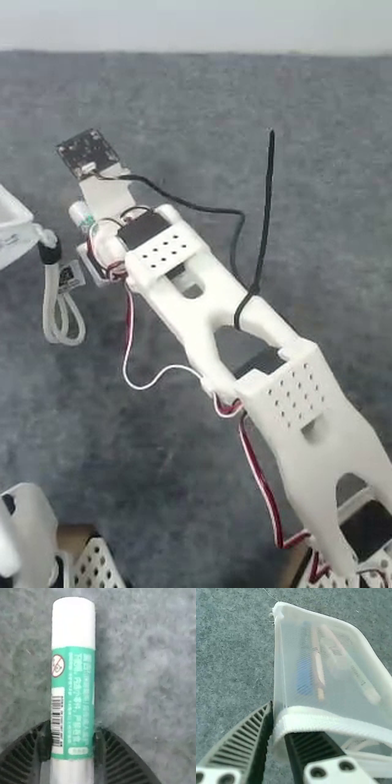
Compute the depth of the glue stick at (73, 691) in camera coordinates. Measure in m.
0.121 m
The point at (37, 653) is how far from the glue stick at (73, 691)? Measure in m.
0.030 m
Checking: how far is the point at (116, 770) from the point at (50, 643)? Measure in m.
0.073 m
Depth reading at the point at (50, 643)? Measure in m.
0.132 m
Straight-line distance, the point at (134, 611) to the point at (98, 603)? Measure in m.
0.019 m
